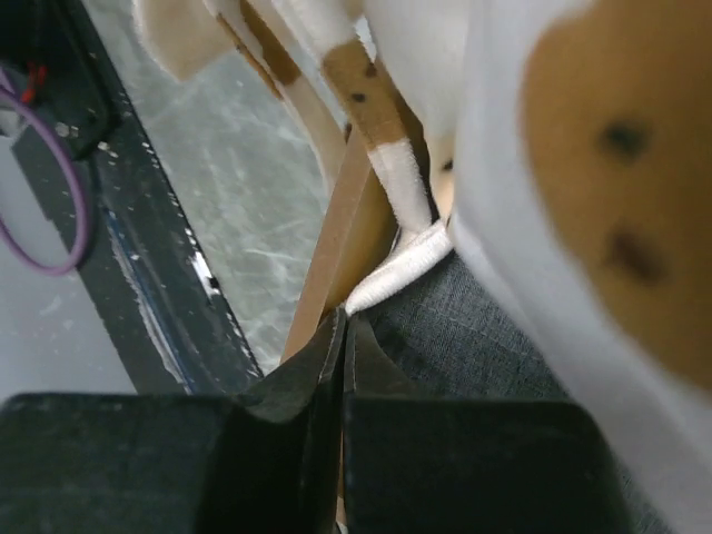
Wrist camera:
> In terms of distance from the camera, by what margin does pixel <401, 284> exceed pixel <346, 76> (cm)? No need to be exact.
4
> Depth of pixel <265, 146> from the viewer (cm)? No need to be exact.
25
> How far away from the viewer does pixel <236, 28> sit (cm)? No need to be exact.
11
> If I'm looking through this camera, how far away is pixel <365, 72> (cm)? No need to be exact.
10
